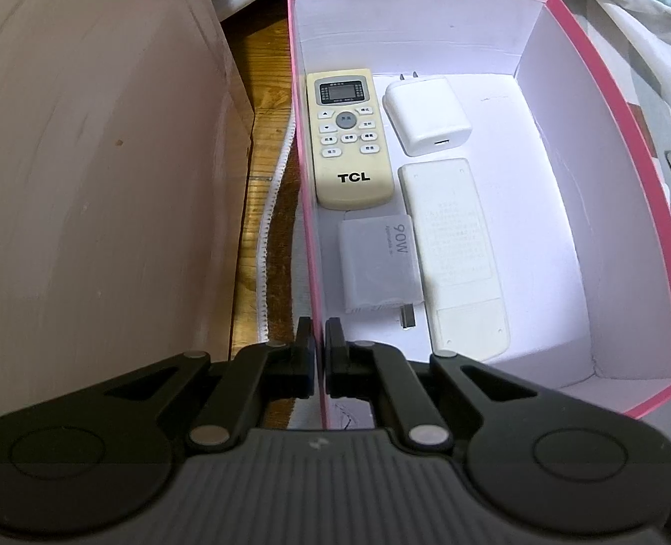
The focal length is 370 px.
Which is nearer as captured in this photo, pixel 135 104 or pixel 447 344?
pixel 135 104

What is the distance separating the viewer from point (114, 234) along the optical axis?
0.112 meters

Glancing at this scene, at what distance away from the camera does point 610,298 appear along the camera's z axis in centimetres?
20.9

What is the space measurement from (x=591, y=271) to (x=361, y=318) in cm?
17.6

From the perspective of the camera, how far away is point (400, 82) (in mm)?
250

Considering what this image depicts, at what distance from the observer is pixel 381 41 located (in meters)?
0.243

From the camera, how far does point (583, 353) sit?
23.0 centimetres

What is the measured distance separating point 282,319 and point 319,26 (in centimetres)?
20.9

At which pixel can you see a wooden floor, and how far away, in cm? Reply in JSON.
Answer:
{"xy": [261, 130], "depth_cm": 27.6}

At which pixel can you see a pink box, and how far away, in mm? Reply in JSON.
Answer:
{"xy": [612, 96], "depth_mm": 168}

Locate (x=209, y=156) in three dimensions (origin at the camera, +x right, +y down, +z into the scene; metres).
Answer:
(-0.070, -0.064, 0.194)

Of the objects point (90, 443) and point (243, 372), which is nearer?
point (90, 443)

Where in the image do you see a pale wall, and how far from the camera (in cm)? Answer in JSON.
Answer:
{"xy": [61, 156], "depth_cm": 8.0}

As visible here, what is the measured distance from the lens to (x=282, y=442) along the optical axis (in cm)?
6.1

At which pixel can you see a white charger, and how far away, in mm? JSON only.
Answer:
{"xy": [427, 115], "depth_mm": 244}

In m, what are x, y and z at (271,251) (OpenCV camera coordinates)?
(-0.044, -0.014, 0.254)

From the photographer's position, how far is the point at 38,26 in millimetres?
57

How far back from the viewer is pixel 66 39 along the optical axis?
0.069 m

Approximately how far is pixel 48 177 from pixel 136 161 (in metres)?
0.049

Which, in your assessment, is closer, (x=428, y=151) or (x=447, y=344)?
(x=447, y=344)

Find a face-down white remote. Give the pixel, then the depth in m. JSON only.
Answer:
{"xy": [456, 256], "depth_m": 0.217}

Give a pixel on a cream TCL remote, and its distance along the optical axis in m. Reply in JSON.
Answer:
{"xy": [348, 137], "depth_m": 0.254}

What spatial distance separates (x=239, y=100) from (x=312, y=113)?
57 millimetres
